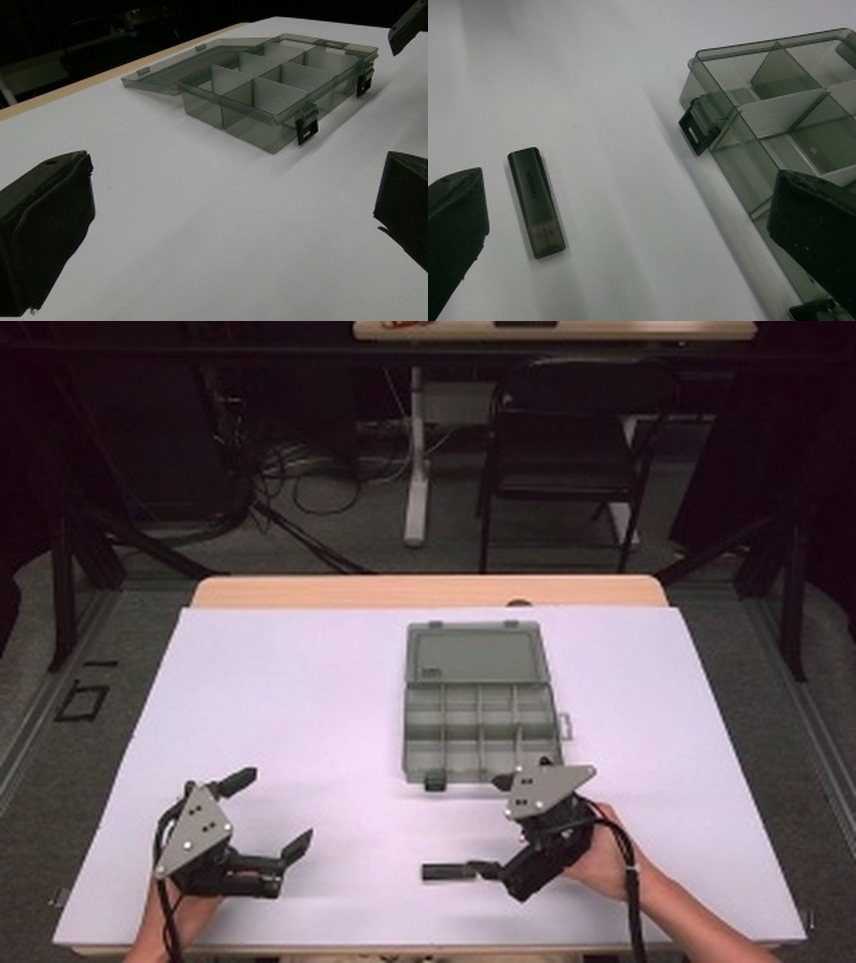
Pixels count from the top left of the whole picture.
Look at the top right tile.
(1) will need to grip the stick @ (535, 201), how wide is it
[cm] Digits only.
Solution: 1.7
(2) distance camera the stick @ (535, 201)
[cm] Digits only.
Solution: 15.3
